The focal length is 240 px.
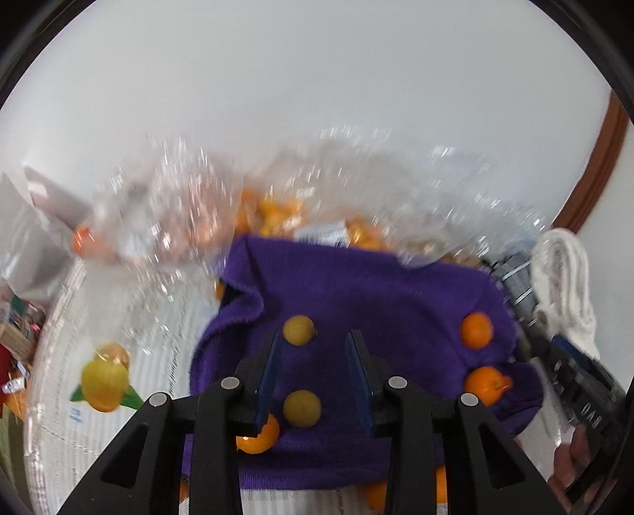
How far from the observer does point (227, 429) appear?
0.056 metres

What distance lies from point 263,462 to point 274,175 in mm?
273

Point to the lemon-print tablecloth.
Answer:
(105,380)

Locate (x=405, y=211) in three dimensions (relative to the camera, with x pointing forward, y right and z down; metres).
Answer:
(0.275, 0.110, -0.077)

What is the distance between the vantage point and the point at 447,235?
0.907 feet

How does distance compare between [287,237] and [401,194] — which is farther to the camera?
[401,194]

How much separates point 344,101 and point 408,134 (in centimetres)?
8.3

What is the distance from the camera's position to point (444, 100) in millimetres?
218

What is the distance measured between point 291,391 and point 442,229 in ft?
0.837

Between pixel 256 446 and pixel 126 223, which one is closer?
pixel 256 446

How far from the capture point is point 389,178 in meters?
0.272

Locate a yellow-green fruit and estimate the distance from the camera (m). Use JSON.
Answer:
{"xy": [302, 408], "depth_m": 0.145}

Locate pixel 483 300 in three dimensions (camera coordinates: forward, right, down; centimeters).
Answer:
(26.8, 22.6, 3.4)

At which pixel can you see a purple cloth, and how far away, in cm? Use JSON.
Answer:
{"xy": [376, 285], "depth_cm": 25.8}

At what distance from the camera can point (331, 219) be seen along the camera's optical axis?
0.263m

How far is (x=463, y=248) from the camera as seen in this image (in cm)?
27.4

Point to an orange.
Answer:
(257, 433)

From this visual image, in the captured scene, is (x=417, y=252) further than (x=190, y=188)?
Yes

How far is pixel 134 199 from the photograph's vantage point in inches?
7.14

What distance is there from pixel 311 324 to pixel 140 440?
16.2 cm

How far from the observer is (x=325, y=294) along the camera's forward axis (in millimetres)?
241
